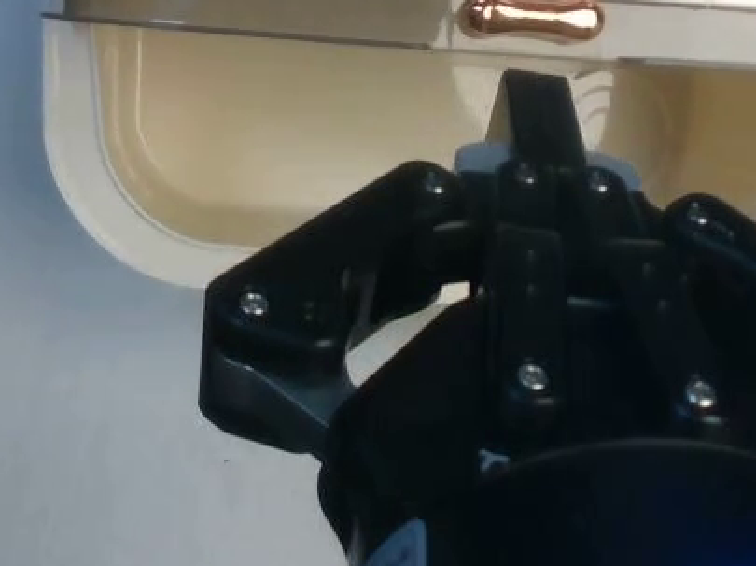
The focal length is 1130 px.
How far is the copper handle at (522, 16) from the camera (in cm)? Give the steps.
Actual size ≈ 4.6 cm
Edge pixels: (458, 13), (603, 22)
Size in the image = √((603 - 458)² + (22 - 13)²) = 145 px
Distance from the camera = focal length · actual size / size in the image = 1130 · 4.6 / 145 = 35.8 cm
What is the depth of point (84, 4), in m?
0.362
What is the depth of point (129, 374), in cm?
64.3
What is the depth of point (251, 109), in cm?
61.5
